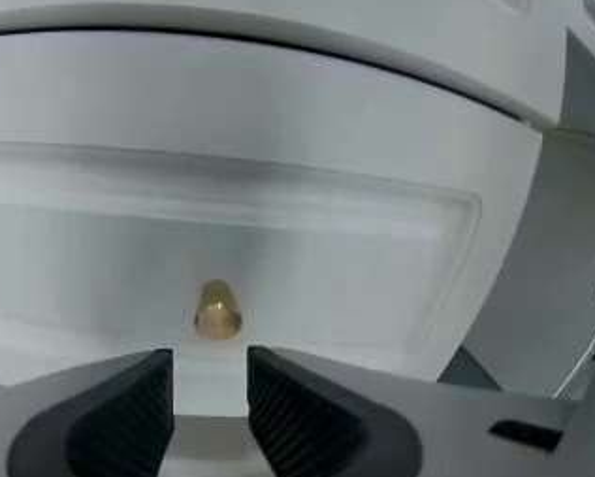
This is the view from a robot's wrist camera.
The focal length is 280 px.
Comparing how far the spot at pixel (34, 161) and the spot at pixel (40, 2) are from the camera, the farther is the spot at pixel (34, 161).
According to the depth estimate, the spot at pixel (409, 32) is 10.0 cm from the camera.
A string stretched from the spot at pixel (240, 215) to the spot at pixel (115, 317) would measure 8.2 cm.
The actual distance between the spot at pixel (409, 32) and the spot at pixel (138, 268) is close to 15.2 cm.
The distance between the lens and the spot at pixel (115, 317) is 12.0 cm.
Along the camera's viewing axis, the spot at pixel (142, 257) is 11.1 cm out.
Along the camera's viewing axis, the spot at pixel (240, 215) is 11.7 cm out.
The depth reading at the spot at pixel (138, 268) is 11.3 cm.
